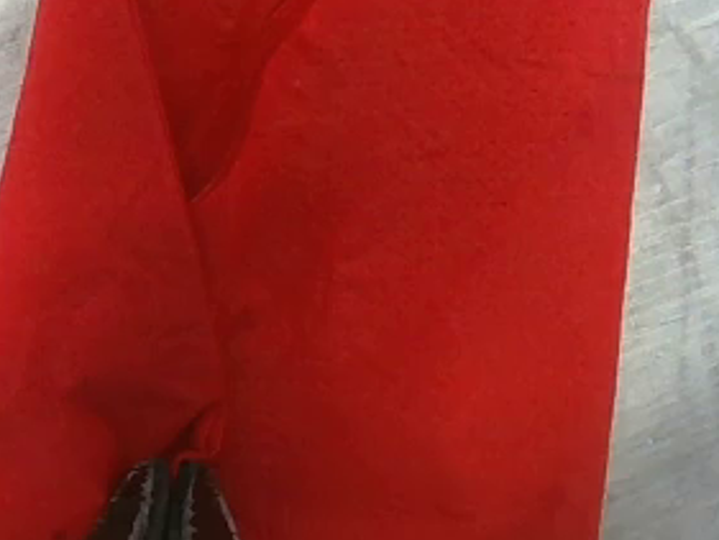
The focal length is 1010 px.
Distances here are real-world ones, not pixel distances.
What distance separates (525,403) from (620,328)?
0.019 m

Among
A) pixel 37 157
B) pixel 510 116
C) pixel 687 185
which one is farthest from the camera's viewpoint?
pixel 687 185

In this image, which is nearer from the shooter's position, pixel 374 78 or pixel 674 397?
pixel 374 78

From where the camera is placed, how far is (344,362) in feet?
0.483

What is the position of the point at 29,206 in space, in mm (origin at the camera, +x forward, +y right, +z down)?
(126, -42, -8)

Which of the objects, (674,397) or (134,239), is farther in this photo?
(674,397)

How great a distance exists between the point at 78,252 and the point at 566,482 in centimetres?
8.5

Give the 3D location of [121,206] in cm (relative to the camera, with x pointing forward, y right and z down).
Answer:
(13.0, -3.1, -0.8)

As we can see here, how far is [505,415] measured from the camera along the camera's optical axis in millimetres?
156

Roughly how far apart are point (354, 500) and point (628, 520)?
0.185ft

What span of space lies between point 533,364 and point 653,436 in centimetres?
3.5

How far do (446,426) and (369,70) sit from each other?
0.053 m

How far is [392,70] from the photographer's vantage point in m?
0.142

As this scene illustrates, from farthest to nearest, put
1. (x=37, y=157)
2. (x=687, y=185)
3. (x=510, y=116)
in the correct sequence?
1. (x=687, y=185)
2. (x=510, y=116)
3. (x=37, y=157)

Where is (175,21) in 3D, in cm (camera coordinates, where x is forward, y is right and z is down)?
(13.3, -2.4, -3.2)

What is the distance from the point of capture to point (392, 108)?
143mm

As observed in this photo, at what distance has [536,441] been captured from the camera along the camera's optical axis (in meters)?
0.159

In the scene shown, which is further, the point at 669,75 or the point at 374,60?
the point at 669,75

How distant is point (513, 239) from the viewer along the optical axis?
15.2cm

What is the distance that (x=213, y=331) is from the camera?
139mm

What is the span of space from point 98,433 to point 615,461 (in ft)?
0.297

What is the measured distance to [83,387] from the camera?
13.1 cm

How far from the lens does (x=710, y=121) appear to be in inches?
6.68
